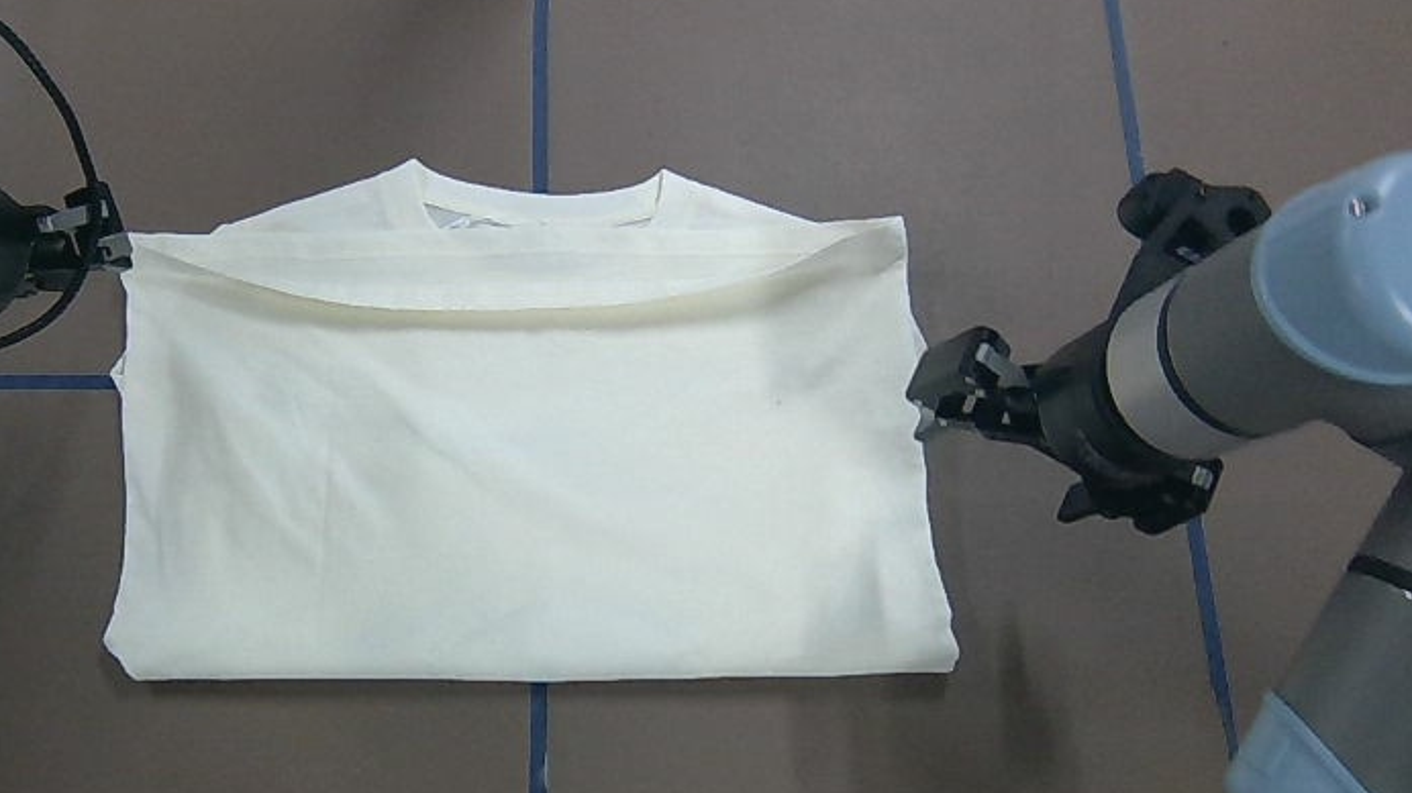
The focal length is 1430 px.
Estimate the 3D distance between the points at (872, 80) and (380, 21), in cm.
34.4
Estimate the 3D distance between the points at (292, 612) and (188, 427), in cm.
13.7
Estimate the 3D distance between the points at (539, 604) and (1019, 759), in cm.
29.0
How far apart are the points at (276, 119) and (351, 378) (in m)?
0.214
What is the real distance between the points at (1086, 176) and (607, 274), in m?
0.337
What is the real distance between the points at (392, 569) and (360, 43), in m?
0.393
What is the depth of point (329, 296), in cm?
90.6
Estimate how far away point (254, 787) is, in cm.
80.8
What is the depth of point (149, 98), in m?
0.975
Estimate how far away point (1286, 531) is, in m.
0.863
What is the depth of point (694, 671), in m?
0.825
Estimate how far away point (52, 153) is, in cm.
95.2
